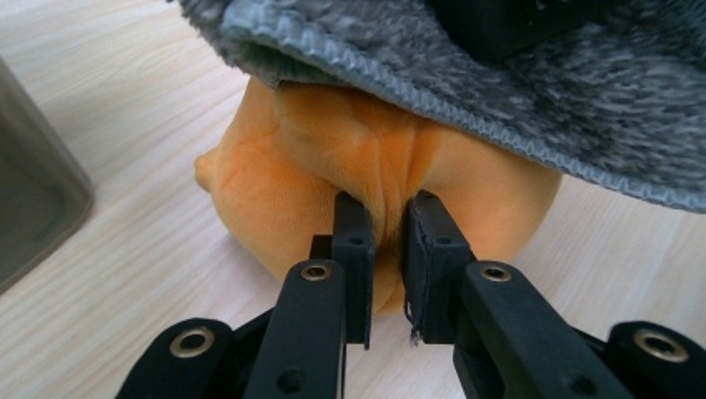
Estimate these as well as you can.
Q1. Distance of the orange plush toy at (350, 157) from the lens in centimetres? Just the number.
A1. 8.6

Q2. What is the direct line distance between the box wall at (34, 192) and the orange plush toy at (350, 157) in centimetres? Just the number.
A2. 15.2

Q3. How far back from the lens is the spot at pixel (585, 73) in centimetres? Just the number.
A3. 8.6

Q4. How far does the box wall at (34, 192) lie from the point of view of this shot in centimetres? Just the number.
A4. 15.4

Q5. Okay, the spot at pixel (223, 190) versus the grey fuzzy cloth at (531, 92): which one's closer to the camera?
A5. grey fuzzy cloth at (531, 92)

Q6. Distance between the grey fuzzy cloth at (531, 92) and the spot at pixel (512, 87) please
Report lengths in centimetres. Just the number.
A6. 0.5

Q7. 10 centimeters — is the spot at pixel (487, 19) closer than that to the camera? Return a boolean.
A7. true

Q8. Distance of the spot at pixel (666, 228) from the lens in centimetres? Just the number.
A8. 21.2

